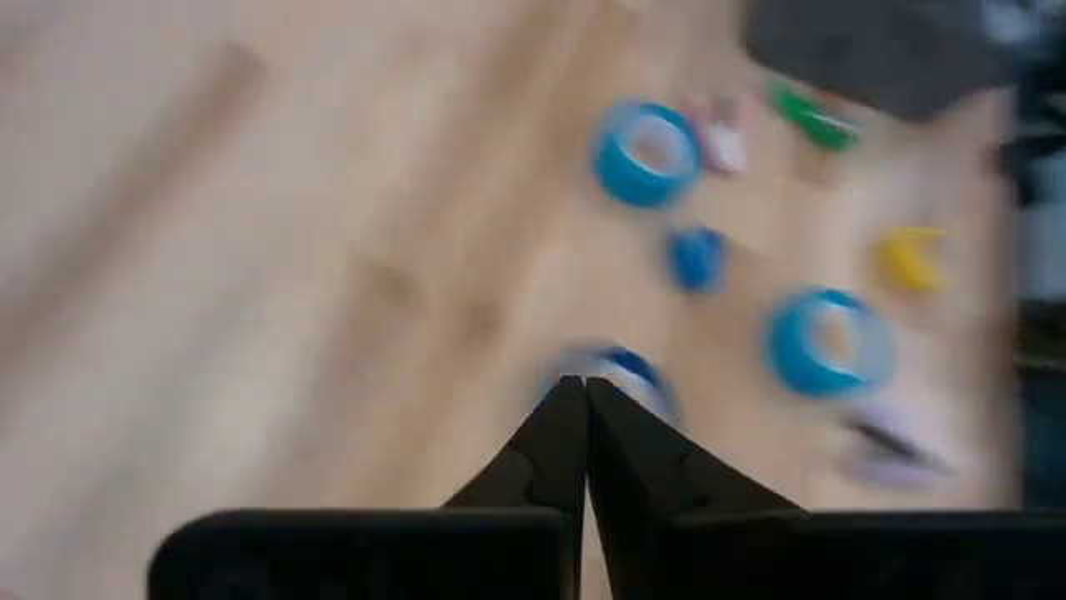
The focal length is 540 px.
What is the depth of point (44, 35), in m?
0.28
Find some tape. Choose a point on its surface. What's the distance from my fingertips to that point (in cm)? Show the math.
Where the fingertips would meet: pixel (586, 399), depth ≈ 11.0 cm
Tape: pixel (645, 155), depth ≈ 32.7 cm
Ahead = object depth − fingertip depth = 32.7 − 11.0 = 21.7 cm
Right of the fingertips ≈ 5.6 cm
Down from the fingertips ≈ -11.0 cm
Total distance = √(ahead² + right² + down²) = √(21.7² + 5.6² + (-11.0)²) = 25.0 cm
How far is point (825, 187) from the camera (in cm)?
37.8
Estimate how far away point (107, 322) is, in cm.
24.1
